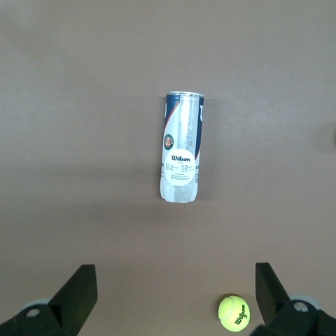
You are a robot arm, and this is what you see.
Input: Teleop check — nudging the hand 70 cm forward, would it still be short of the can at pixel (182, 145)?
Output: No.
